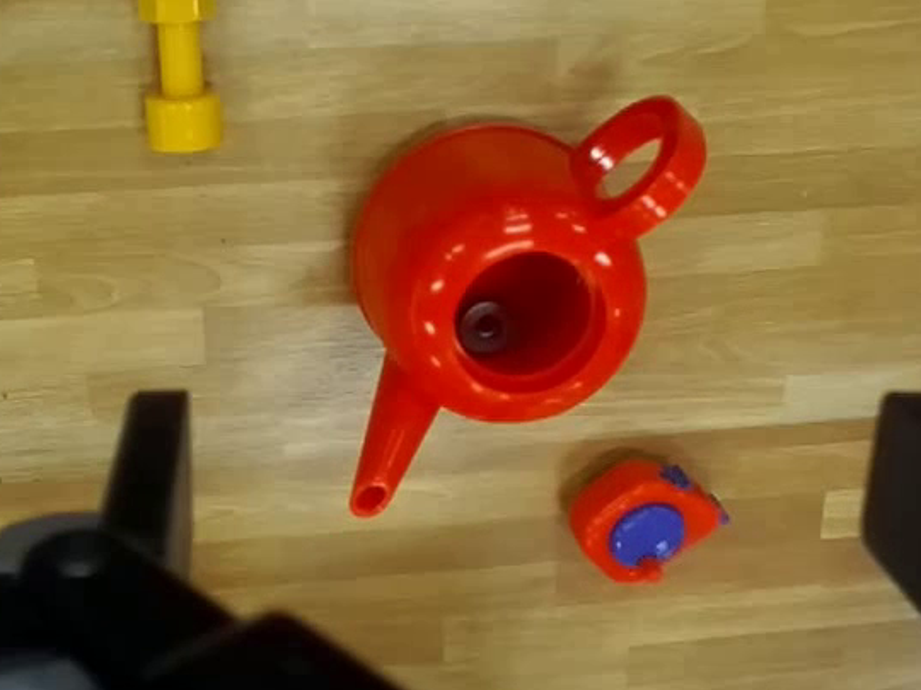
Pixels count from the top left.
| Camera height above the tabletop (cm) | 48 |
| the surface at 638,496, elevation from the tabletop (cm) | 3 |
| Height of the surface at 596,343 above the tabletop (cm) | 8 |
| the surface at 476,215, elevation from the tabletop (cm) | 7 |
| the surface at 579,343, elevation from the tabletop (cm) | 8 |
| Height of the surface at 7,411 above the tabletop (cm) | 0 |
